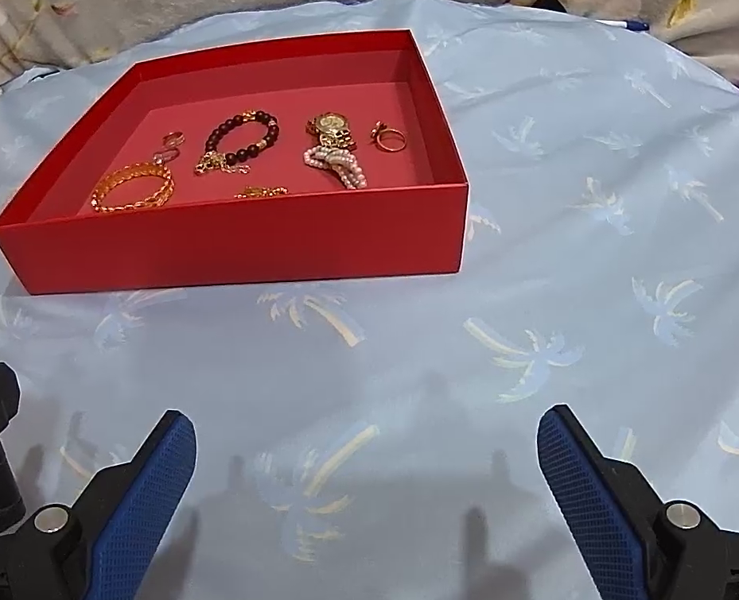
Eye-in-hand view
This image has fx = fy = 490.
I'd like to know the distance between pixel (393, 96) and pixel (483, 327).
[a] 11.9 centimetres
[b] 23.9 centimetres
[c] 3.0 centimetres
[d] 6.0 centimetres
b
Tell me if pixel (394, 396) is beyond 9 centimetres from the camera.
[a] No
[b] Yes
b
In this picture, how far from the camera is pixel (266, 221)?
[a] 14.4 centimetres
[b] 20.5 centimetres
b
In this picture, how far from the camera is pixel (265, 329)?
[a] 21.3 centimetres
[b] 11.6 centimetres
a
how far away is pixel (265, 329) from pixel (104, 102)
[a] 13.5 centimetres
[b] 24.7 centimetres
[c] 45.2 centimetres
b
